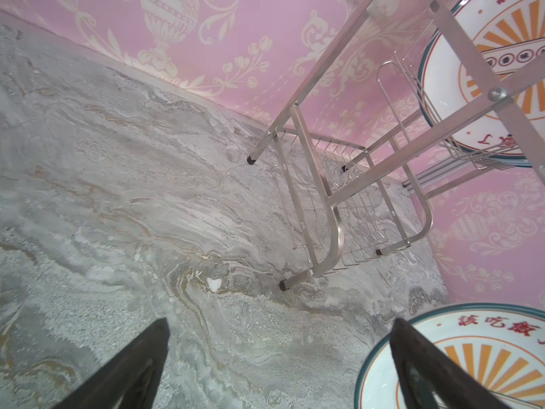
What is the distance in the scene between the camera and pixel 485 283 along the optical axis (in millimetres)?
663

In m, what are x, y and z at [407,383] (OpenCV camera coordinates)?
(0.050, 0.062, 0.084)

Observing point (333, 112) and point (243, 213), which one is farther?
point (333, 112)

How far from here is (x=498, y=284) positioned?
0.64 m

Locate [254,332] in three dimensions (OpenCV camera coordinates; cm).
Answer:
(-2.5, 16.7, 32.5)

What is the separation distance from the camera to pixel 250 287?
0.35 m

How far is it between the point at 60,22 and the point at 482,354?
0.64 m

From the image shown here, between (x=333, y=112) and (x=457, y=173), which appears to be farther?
(x=457, y=173)

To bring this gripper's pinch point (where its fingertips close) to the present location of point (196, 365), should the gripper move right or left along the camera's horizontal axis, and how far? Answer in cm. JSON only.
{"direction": "left", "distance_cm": 9.1}

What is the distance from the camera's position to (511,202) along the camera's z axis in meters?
0.64

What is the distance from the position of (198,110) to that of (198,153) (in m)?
0.10

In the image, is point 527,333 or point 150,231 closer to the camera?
point 527,333

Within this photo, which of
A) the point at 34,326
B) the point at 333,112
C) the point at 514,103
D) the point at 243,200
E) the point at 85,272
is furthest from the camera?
the point at 333,112

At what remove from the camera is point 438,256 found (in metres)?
0.77

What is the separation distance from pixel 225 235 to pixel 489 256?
785 mm

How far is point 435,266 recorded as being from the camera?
711 millimetres

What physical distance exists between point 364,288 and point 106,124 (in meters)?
0.54

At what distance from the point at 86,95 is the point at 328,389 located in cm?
53.8

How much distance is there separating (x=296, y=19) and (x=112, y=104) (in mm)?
314

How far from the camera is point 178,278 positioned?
30.2 centimetres

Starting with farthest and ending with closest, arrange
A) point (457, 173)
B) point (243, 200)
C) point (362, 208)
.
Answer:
1. point (457, 173)
2. point (362, 208)
3. point (243, 200)

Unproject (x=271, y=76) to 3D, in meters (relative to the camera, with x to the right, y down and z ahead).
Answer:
(0.000, -0.239, 0.455)

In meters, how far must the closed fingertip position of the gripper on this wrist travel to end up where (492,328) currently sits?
0.19

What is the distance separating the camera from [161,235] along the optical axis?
1.022 feet

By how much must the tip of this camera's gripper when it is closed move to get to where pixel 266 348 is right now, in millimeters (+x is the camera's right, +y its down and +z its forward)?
(-10, 139, 230)

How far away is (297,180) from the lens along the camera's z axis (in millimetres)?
515

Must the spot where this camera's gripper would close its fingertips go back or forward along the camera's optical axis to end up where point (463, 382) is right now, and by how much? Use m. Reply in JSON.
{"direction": "back", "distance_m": 0.032}
